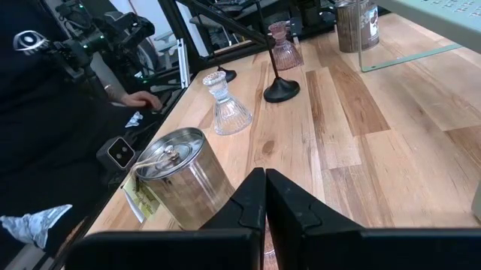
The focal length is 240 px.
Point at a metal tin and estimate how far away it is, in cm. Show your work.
Pixel: (181, 172)
Endpoints: (160, 199), (213, 153)
Apparent size = √((213 - 160)² + (199 - 153)²) = 70 px
Actual size ≈ 6.6 cm
Distance from the camera = focal length · actual size / apparent size = 240 · 6.6 / 70 = 22.6 cm
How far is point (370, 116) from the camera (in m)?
0.322
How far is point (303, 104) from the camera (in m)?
0.400
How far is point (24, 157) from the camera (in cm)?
45.6
